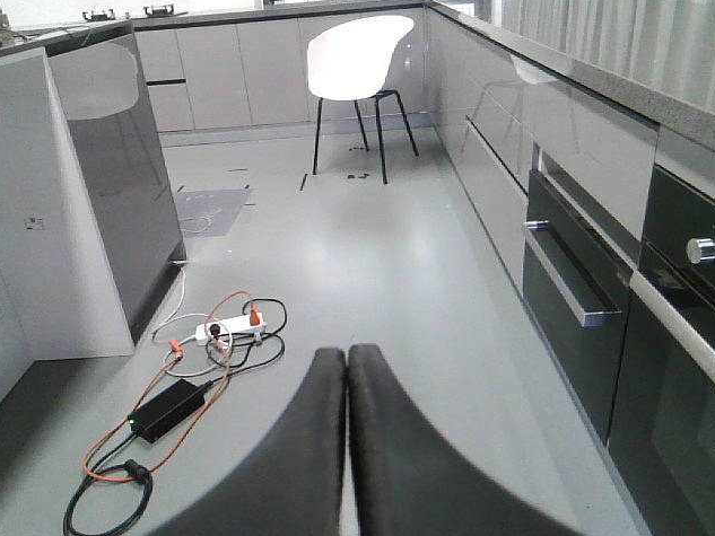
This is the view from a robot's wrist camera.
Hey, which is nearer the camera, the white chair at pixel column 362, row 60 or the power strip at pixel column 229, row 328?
The power strip
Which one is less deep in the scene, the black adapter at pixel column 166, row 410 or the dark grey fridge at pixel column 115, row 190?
The black adapter
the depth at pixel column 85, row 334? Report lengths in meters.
About 1.68 m
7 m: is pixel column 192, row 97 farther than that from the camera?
No
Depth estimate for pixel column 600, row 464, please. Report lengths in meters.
About 1.24 m
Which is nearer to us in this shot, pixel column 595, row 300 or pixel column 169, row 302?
Pixel column 595, row 300
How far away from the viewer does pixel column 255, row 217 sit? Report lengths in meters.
About 2.62 m
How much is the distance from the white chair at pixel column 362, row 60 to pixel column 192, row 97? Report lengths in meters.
About 1.44 m
